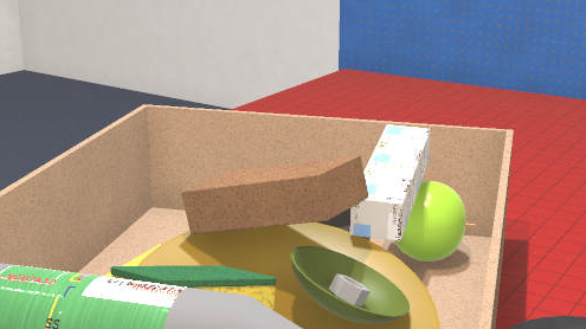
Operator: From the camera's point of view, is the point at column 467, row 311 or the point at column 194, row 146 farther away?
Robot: The point at column 194, row 146.
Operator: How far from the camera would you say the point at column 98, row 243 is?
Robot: 0.976 m.
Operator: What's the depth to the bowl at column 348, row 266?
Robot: 0.793 m.
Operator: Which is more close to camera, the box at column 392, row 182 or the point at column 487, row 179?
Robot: The box at column 392, row 182.
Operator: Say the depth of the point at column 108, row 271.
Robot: 0.937 m.
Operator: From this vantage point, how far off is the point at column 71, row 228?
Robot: 0.915 m.
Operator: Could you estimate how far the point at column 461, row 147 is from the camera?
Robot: 1.003 m.
